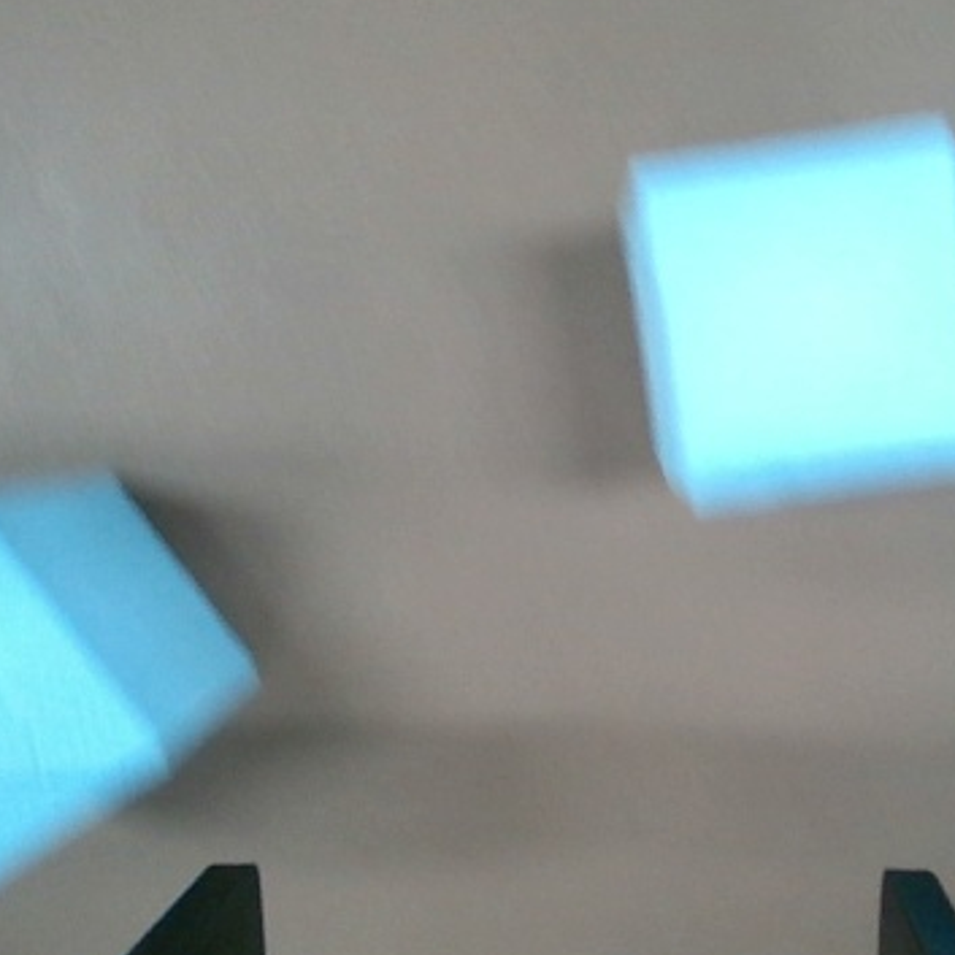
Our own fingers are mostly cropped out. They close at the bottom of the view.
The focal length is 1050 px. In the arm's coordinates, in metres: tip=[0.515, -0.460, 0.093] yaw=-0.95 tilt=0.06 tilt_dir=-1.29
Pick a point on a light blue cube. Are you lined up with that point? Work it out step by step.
Light blue cube: pixel (17, 666)
Spot straight below the gripper: (571, 736)
Offset right in the picture: about -0.101 m
Offset up in the picture: about 0.036 m
Picture right, in the arm's axes = (cos(yaw), sin(yaw)) = (cos(-0.95), sin(-0.95)) = (0.582, -0.813)
Picture up, in the arm's axes = (-sin(yaw), cos(yaw)) = (0.813, 0.582)
Move = offset right * picture right + offset up * picture up = -0.101 * (0.582, -0.813) + 0.036 * (0.813, 0.582) = (-0.030, 0.103) m
Goal = tip + move = (0.515, -0.460) + (-0.030, 0.103) = (0.485, -0.357) m
Length of the move = sqrt((-0.030)^2 + 0.103^2) = 0.107 m
Lined up (within 0.02 m)? 0.107 >= 0.02, so no
